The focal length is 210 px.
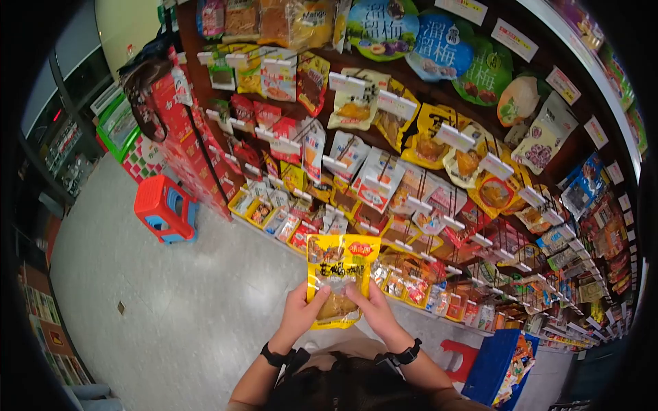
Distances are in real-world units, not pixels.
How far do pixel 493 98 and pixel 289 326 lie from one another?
0.662 metres

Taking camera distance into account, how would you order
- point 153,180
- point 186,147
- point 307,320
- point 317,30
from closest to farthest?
1. point 307,320
2. point 317,30
3. point 186,147
4. point 153,180

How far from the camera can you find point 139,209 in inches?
41.44

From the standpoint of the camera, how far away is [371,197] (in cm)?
89.2

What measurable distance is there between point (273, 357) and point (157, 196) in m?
1.380

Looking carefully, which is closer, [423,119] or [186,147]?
[423,119]

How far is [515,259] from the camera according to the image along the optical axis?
30.17 inches

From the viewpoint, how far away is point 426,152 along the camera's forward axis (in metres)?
0.600

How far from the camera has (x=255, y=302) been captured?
4.719 feet

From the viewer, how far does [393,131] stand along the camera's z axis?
592 millimetres

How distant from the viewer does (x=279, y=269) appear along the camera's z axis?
1572mm

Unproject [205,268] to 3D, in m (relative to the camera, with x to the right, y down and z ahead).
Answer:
(-1.079, 0.493, 1.508)

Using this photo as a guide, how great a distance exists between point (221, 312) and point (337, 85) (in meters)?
1.690

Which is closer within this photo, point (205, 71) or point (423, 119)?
point (423, 119)

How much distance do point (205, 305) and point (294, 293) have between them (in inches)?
58.91

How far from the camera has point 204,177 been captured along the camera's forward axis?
1129 mm

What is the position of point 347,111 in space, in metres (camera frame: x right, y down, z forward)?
(0.045, -0.303, 0.604)

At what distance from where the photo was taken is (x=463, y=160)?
54.1 centimetres

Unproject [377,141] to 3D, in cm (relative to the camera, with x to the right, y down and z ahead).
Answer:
(15.9, -24.3, 70.9)

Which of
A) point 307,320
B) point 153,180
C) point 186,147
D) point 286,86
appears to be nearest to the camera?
point 307,320

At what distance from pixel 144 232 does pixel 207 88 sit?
1666mm

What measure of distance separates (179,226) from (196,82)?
111.8 cm
